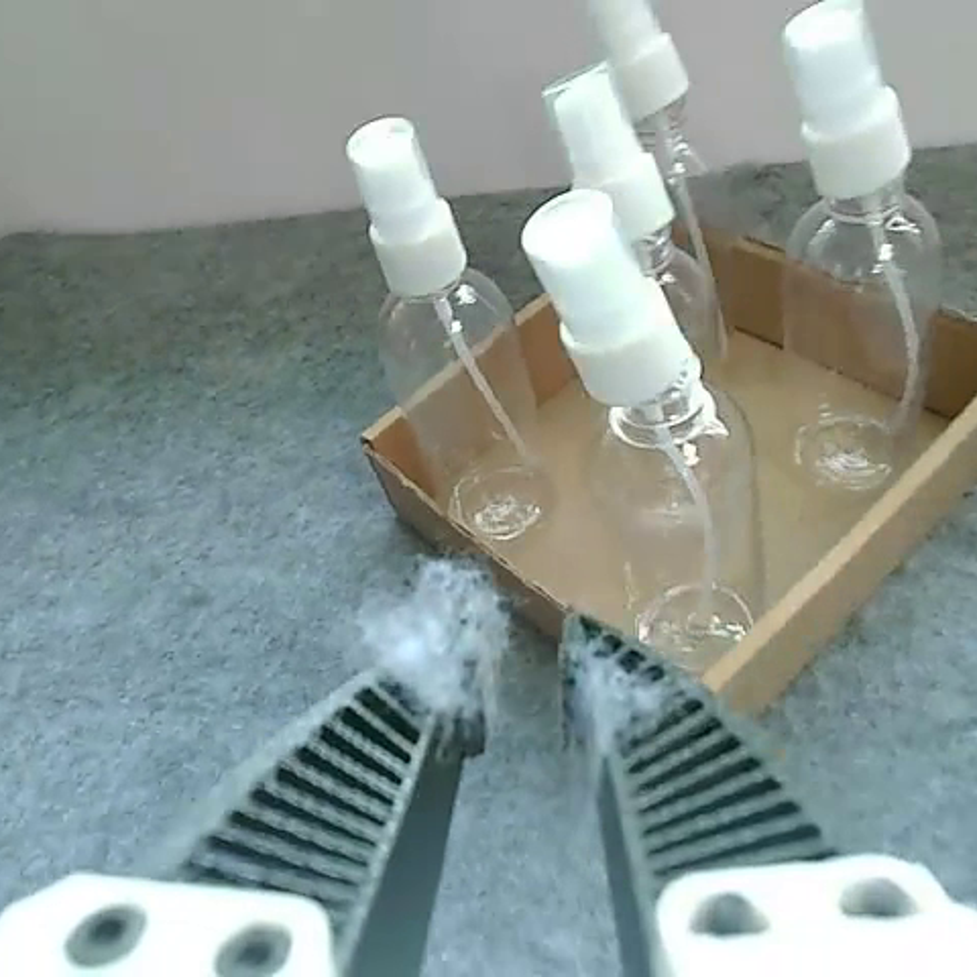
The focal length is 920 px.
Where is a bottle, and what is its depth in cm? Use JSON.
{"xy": [469, 401], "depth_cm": 29.1}
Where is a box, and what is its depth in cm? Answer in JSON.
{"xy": [839, 564], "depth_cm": 23.4}
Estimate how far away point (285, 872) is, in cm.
8.8
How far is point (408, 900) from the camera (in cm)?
9.8
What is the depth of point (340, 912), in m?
0.083
